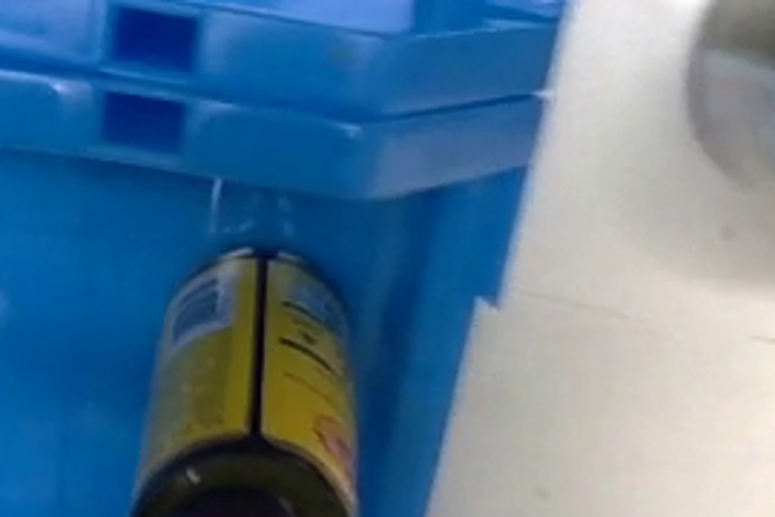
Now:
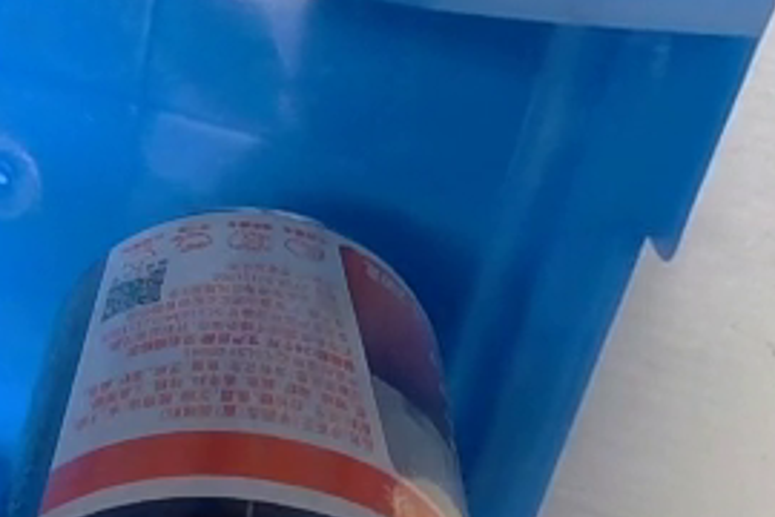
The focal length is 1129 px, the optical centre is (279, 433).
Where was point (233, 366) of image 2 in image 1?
moved
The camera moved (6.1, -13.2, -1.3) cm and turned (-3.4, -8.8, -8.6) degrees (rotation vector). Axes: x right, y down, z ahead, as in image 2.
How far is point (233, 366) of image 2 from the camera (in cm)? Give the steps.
Same point in image 1: it moved, so can't triangulate
Estimated depth: about 12.6 cm
